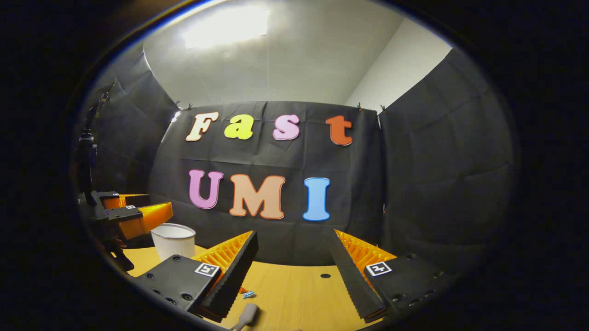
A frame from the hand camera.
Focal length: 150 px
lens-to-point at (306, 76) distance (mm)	1618
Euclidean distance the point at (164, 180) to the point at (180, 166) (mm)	195
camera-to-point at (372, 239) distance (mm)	750
